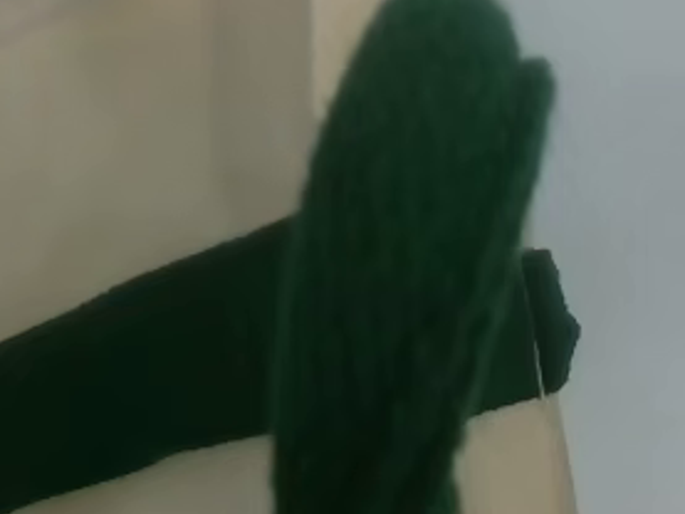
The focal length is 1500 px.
Give me the range from the camera to the surface at <236, 433>. Give it in inches. A rough figure will do. Digits only.
Answer: 16
Give me the range from the camera to the surface at <228, 191>. Give it in inches. A rough figure will do. Digits only.
Answer: 17
Give me the range from the camera to the surface at <60, 6>. Give it in inches. A rough figure will do. Digits only.
Answer: 18
Give me the range from the camera to the surface at <678, 334>. Give it in inches. A rough figure will do. Digits only.
Answer: 19
Give me the range from the camera to the surface at <555, 399>. Give it in inches. A rough figure will do. Digits only.
Answer: 19
Give me the range from the camera to the surface at <537, 495>. Give it in inches. A rough figure will do. Digits only.
Answer: 18
Tell me how far it is between the surface at <678, 334> and the surface at <228, 191>. Give it in inches. A rough figure will do. Digits only.
Answer: 6
At what distance from the camera does the surface at <604, 287> appear, in inches? A rough figure will do. Digits only.
Answer: 19
